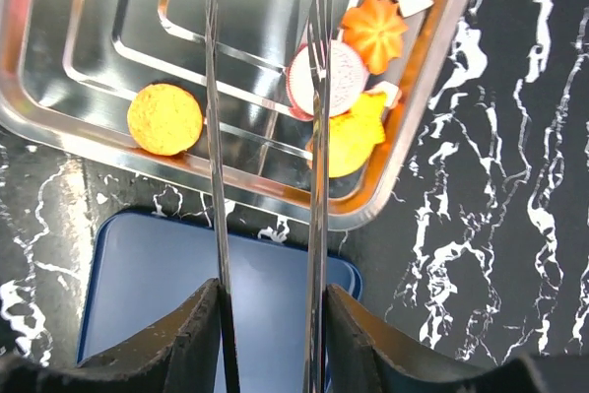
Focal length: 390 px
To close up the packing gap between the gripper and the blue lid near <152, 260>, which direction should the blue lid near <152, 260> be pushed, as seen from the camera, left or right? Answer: right
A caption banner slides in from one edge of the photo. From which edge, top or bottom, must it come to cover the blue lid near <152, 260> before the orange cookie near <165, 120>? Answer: bottom
